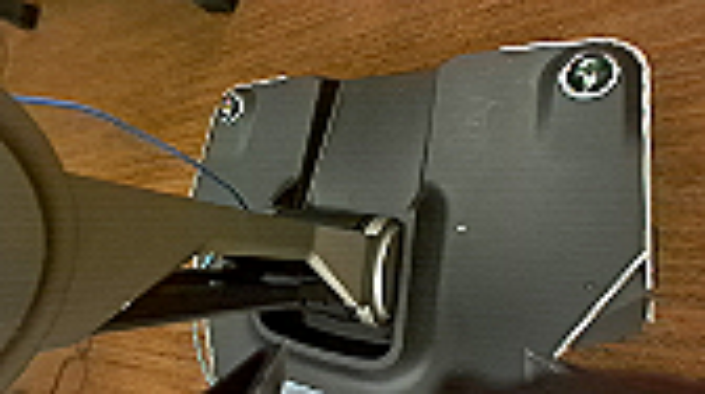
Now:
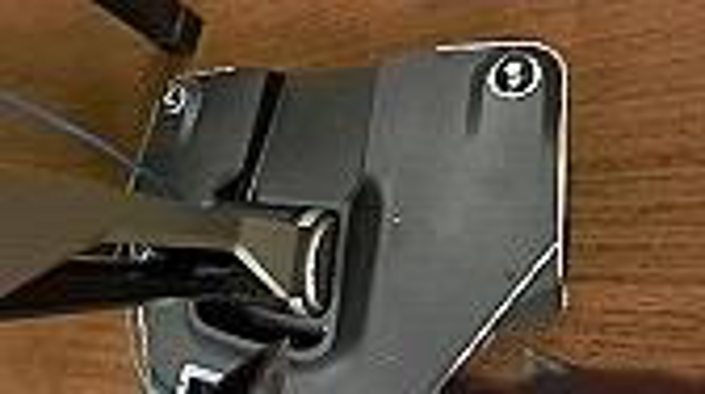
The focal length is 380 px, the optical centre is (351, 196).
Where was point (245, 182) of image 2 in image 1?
[303, 190]
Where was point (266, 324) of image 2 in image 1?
[332, 333]
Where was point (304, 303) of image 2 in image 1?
[371, 312]
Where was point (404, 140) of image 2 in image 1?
[469, 146]
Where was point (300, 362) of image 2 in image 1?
[365, 371]
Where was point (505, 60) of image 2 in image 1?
[578, 59]
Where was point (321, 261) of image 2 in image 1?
[387, 270]
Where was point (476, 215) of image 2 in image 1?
[550, 224]
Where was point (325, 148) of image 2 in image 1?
[382, 155]
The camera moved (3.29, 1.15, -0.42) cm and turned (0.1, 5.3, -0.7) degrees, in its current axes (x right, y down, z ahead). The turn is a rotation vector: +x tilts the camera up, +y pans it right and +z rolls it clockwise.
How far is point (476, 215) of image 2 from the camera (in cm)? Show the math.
Match in image 1: (550, 224)
Lens distortion: small
With the camera's turn undone = (550, 224) rotated by (-0.1, -5.3, 0.7) degrees = (507, 226)
Parallax in x = 507 - 476 = 31 px
Pixels from centre = 507 - 351 = 156 px
Depth = (focal length * move right - pixels from centre * move ahead) / parallax = (380 * 3.29 - 156 * (-0.42)) / 31 = (1250.2 - (-65.52)) / 31 = 1315.72 / 31 = 42.4 cm
